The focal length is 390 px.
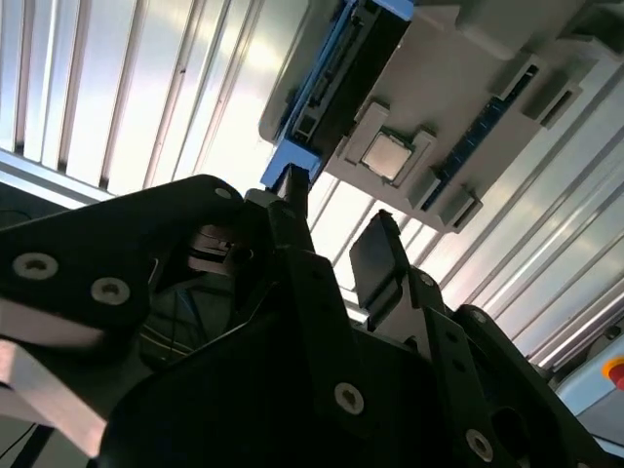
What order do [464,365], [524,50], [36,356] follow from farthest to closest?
[524,50] → [464,365] → [36,356]

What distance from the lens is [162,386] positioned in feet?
0.204

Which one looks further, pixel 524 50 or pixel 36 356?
pixel 524 50

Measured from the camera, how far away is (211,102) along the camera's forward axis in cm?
32.9

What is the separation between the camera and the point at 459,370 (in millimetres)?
87

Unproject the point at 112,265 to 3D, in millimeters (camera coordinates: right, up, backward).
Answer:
(-38, -7, -74)

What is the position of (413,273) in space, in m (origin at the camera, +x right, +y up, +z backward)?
(0.033, -0.014, -0.123)

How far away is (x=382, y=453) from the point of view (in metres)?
0.067

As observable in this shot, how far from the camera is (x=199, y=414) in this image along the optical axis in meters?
0.061

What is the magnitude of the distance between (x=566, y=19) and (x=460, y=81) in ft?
0.269

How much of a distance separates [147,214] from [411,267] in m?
0.082

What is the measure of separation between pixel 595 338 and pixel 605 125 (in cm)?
25.7

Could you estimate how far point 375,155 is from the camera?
331 millimetres

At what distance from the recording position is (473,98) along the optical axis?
0.311 metres

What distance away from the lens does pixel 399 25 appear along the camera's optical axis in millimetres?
157

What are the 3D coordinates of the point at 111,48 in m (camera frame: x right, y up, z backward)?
(-0.161, 0.148, -0.308)

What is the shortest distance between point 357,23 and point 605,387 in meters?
0.493

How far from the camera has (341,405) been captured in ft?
0.212

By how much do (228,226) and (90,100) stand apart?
300mm

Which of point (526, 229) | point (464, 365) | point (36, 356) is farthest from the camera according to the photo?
point (526, 229)

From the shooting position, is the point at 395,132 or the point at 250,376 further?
the point at 395,132

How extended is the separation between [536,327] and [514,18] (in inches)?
15.38

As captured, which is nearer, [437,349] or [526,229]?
[437,349]
